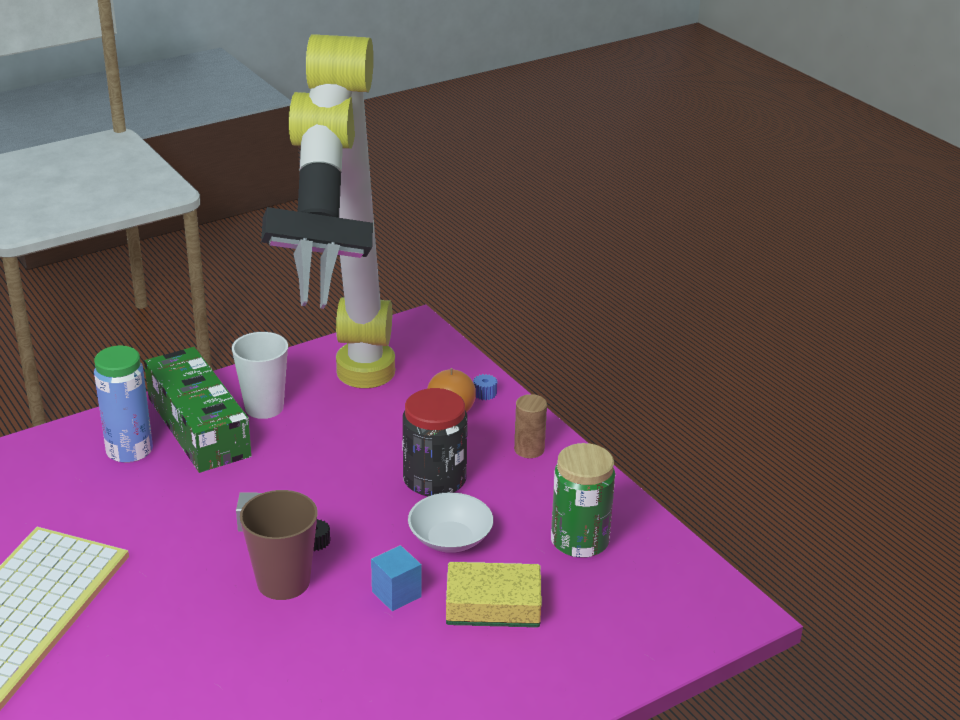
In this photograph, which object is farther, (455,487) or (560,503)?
(455,487)

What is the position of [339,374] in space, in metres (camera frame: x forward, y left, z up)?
(2.144, 0.204, -0.021)

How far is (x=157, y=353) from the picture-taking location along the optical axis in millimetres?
3392

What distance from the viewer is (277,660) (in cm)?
167.7

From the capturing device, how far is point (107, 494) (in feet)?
6.305

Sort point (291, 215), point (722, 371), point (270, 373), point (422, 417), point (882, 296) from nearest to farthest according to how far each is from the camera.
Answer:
1. point (291, 215)
2. point (422, 417)
3. point (270, 373)
4. point (722, 371)
5. point (882, 296)

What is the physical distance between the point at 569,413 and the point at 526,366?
0.669 feet

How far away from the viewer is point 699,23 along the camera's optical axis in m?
5.249

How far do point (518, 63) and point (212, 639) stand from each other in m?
3.481

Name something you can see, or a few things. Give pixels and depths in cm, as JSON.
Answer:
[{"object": "jar", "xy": [123, 404], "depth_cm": 192.1}, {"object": "cup", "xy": [280, 555], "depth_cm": 171.0}]

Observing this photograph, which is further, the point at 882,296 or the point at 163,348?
the point at 882,296

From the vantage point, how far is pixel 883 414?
127.74 inches

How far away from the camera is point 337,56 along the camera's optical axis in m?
1.749

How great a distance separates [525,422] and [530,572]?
10.84 inches

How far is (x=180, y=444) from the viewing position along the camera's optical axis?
201.0 cm

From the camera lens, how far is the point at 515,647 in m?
1.702

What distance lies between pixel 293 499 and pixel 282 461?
8.96 inches

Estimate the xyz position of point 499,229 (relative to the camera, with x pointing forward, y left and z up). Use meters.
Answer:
(3.927, -0.052, 0.348)
